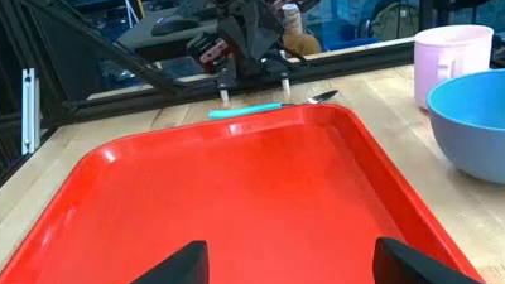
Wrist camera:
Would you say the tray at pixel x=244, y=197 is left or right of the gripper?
left
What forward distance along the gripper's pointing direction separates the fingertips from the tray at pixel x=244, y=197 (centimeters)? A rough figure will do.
about 28 cm
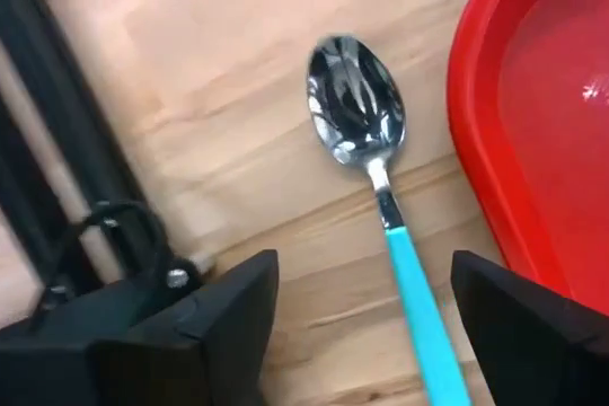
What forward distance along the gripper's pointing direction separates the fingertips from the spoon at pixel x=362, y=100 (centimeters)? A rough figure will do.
about 7 cm
